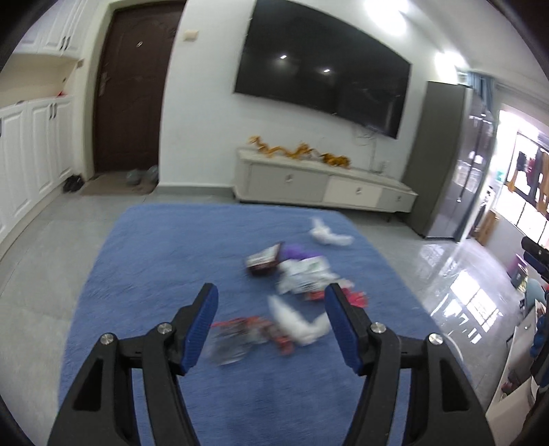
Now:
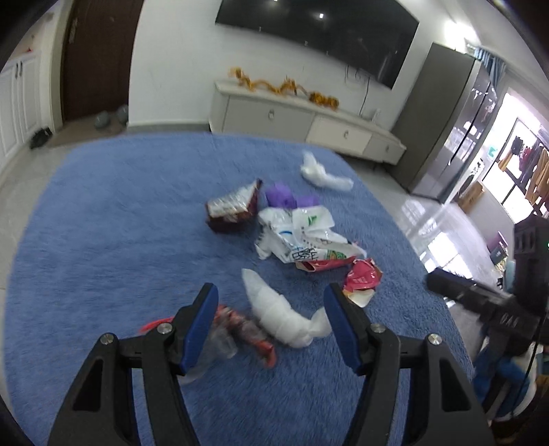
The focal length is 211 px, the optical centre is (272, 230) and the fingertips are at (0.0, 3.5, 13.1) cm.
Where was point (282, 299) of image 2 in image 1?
[294, 313]
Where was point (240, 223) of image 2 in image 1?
[267, 269]
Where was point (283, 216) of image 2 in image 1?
[296, 264]
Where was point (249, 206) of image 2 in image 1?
[274, 259]
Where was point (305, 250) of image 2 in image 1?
[309, 283]
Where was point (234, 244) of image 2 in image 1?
[262, 283]
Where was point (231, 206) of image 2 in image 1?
[261, 259]
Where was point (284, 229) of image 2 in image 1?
[297, 272]
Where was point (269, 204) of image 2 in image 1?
[288, 257]
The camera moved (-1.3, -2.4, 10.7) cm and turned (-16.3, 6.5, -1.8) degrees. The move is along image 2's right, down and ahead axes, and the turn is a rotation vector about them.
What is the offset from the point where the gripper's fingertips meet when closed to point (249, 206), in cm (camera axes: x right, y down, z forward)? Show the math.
Same point in image 1: (274, 259)
Lens distortion: small
With the camera's turn undone = (274, 259) rotated by (16.3, -6.5, 1.8) degrees = (250, 198)
Disparity in y = 198 − 206 = -8 px, too small to triangulate
Depth by eye ≈ 21.5 cm
Right of the camera ≈ -2.3 cm
Down from the camera ≈ -2.6 cm
From the fingertips = (right, down, depth) − fingertips = (-2.3, -2.6, 21.5) − (0.0, 3.5, 13.1) = (-2.3, -6.1, 8.4) cm
Would closing now pinch that exact spot? no
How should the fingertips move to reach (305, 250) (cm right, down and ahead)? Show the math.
Same point in image 1: (309, 283)
Lens distortion: too large to triangulate
Depth by eye ≈ 18.6 cm
Right of the camera = (x − centre x) × depth / focal length = (305 − 272) × 18.6 / 211 = 2.9 cm
Down from the camera = (y − centre y) × depth / focal length = (250 − 230) × 18.6 / 211 = 1.8 cm
From the fingertips = (right, down, depth) − fingertips = (2.9, 1.8, 18.6) − (0.0, 3.5, 13.1) = (2.9, -1.7, 5.5) cm
Would closing now pinch that exact spot? no
